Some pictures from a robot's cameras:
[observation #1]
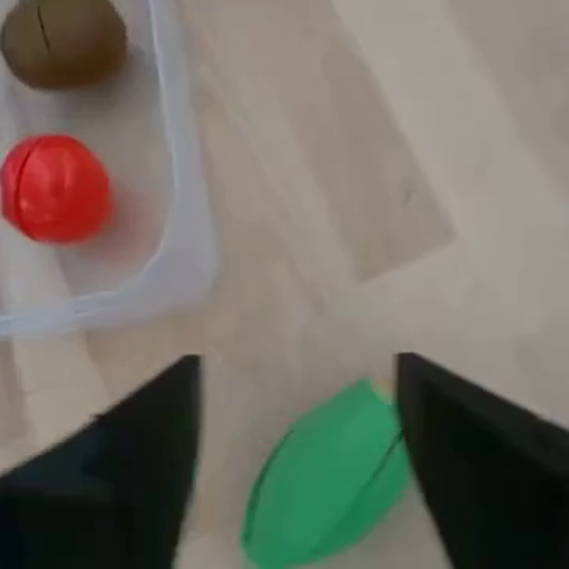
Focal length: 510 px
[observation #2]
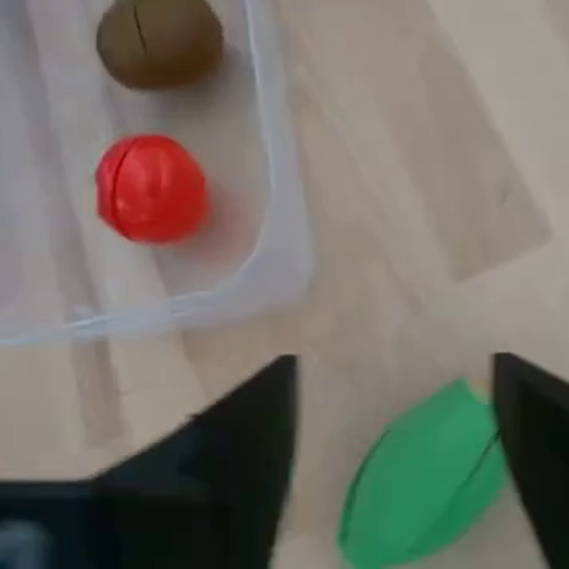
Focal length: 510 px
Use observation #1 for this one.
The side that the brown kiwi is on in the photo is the left.
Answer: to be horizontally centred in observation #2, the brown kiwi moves right.
